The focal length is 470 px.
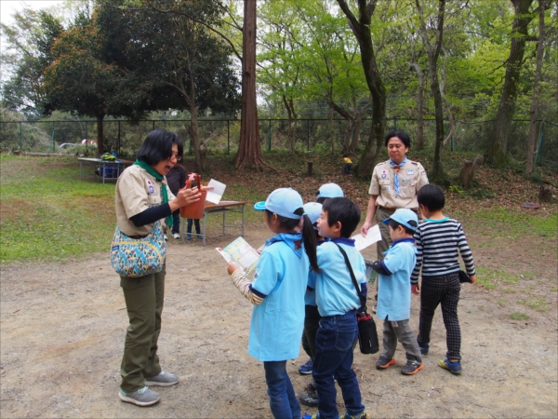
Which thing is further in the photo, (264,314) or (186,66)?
(186,66)

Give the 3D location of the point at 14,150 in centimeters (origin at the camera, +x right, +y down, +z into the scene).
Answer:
(-1279, -285, 2250)

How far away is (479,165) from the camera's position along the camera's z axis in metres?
16.0

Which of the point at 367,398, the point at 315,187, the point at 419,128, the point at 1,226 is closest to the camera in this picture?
the point at 367,398

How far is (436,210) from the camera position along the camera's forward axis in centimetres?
355

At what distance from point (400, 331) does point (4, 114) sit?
29533 mm

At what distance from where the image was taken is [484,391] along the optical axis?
340 centimetres

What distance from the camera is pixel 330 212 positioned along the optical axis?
2734 millimetres

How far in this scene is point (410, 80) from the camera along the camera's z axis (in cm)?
1947

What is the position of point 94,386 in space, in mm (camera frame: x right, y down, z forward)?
(-1314, 1261, 3314)

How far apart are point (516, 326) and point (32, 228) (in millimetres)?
8286

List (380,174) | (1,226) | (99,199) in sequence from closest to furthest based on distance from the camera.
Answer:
(380,174), (1,226), (99,199)

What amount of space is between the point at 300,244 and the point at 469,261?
1681mm

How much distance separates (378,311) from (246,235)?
21.4 feet

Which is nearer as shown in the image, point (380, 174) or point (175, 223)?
point (380, 174)

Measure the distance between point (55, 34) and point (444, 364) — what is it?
2058 cm

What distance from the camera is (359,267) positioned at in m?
2.84

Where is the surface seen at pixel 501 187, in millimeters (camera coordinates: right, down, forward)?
(7191, -706, 15031)

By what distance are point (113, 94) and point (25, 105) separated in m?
20.7

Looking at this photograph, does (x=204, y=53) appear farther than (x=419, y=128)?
No

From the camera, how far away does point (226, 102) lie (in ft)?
56.3

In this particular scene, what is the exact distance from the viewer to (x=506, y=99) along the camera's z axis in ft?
54.1

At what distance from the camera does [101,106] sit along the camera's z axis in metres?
17.3
